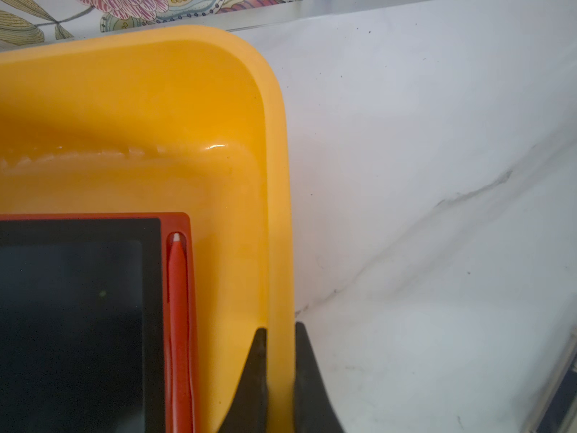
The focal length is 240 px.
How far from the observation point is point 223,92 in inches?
4.93

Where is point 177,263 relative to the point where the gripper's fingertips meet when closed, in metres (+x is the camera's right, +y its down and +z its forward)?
(-0.053, -0.024, 0.028)

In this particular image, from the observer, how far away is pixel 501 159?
0.161 meters

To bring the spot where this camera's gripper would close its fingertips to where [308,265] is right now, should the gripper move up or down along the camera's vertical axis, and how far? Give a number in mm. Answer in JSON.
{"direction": "up", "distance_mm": 19}

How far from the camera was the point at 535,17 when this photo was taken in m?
0.181

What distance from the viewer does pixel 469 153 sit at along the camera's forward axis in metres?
0.163

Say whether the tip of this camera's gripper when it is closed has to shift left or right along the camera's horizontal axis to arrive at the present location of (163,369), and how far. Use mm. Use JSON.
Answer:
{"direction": "left", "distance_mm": 55}

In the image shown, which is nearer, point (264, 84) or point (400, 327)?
point (264, 84)

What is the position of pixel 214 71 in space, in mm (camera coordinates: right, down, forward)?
(-37, -67, 116)

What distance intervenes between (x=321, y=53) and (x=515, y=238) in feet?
0.561

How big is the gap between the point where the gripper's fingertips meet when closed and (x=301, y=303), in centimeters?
5.6

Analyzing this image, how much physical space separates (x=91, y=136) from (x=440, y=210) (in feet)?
0.770

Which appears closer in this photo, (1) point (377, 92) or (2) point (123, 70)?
(2) point (123, 70)

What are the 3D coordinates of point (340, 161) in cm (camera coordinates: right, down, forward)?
(3.5, -3.6, 16.7)

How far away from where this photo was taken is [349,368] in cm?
14.3

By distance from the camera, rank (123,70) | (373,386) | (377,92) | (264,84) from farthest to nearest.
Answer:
(377,92) → (373,386) → (123,70) → (264,84)

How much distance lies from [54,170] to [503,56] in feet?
1.079

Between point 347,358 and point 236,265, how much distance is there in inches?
3.20

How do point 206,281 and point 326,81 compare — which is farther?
point 326,81

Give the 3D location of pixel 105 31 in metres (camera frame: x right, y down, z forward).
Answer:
(-0.189, -0.177, 0.230)

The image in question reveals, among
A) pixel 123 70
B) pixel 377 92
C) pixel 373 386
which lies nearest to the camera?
pixel 123 70

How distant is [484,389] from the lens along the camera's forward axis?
5.45 inches

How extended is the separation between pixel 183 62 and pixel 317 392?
0.451ft

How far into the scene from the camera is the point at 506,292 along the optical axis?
5.78 inches

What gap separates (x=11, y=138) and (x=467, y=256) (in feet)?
1.021

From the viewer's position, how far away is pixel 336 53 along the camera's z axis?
18.4 centimetres

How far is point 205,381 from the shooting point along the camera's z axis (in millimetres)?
138
